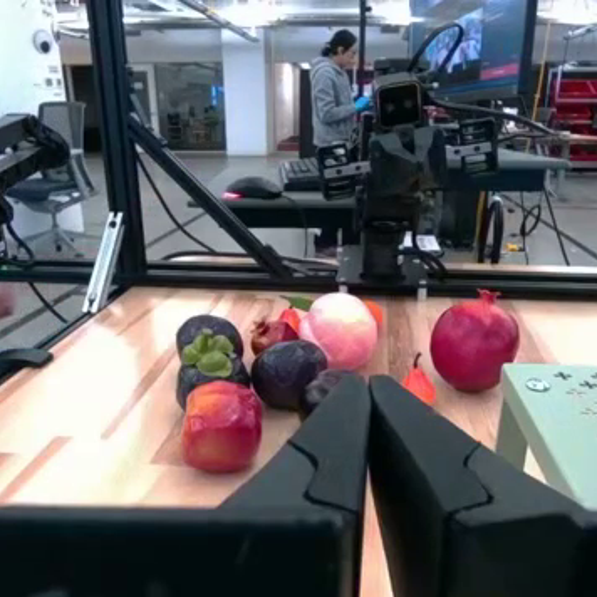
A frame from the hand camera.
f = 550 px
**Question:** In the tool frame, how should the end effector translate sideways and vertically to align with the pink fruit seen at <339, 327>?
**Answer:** 10 mm right, 141 mm down

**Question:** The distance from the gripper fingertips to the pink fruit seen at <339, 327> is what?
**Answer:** 397 mm

